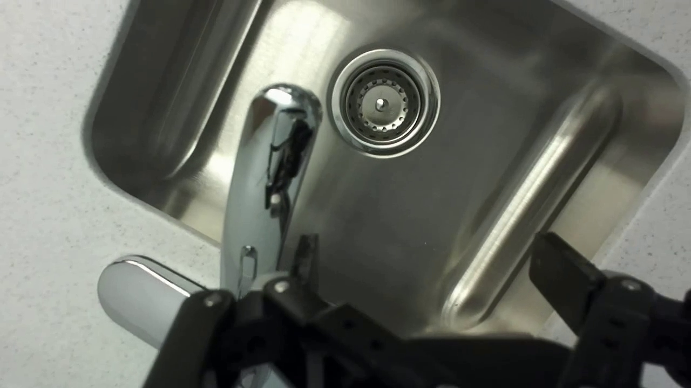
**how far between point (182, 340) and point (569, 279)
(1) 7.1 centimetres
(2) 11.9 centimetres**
2

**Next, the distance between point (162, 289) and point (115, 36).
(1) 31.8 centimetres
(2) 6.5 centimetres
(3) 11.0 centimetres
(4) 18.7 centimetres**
4

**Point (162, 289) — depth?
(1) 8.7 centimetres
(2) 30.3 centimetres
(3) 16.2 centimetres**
2

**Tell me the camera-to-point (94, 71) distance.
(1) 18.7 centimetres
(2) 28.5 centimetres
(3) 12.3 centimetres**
2

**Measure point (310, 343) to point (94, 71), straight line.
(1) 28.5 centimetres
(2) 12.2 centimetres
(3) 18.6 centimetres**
1

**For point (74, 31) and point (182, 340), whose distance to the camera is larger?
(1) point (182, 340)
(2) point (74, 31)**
2

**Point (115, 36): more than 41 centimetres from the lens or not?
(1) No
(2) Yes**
1

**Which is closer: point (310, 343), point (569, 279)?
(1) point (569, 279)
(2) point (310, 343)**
2

